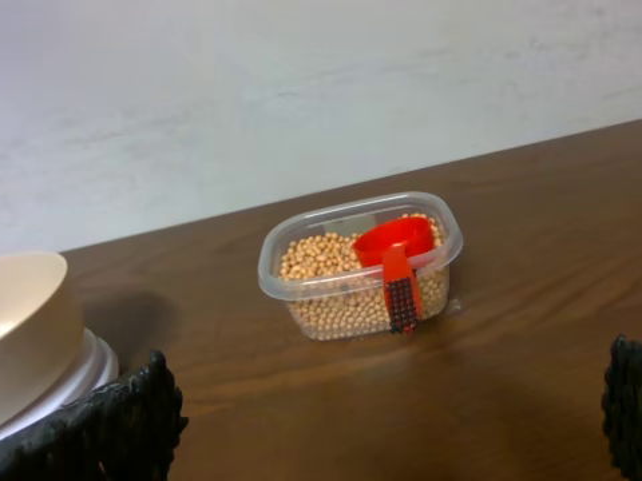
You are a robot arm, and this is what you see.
* **the scoop at pixel [401, 231] side relative to gripper (left/right):** Right.
* **range to the container at pixel [336, 302]:** 324 millimeters.
* **lateral correction for the container at pixel [336, 302]:** Left.
* **the scoop at pixel [401, 231] along-axis offset from fingertips:** 263 millimeters.
